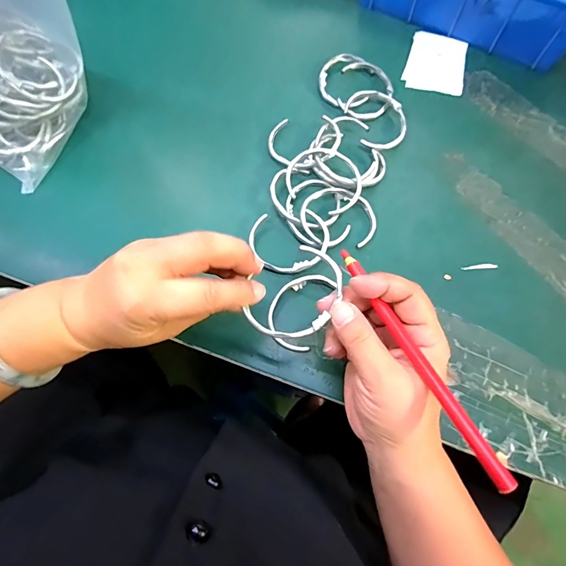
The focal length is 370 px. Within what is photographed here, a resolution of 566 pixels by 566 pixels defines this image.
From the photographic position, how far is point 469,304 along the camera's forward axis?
0.307 meters

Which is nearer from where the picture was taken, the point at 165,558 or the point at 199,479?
the point at 165,558

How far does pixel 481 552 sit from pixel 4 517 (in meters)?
0.276

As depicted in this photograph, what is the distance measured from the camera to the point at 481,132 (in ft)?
1.191

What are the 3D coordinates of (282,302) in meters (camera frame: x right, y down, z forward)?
(0.000, 0.016, 0.311)

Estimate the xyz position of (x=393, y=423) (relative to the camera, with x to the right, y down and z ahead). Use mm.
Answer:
(64, 81, 213)

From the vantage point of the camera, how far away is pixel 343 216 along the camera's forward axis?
1.087 ft

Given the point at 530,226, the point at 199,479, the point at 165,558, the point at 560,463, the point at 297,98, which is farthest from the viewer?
the point at 297,98

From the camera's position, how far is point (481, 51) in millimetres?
400

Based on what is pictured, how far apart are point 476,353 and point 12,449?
45.2 cm

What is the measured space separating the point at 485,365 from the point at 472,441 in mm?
113

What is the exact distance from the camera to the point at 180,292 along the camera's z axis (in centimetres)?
20.3

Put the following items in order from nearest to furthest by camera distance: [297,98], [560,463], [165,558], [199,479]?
[165,558] → [199,479] → [560,463] → [297,98]

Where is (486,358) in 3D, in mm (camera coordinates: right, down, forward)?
(161, 60, 292)

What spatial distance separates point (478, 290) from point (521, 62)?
0.266m

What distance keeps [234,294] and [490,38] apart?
0.391 m

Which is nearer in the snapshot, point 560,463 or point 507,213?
point 560,463

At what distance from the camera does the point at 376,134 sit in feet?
1.215

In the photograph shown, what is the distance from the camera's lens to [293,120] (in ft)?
1.217

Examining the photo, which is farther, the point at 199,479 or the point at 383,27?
the point at 383,27

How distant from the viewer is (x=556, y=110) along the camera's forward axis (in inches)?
14.65

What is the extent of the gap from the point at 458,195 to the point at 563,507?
100.4 cm

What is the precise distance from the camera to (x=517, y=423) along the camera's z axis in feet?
0.911
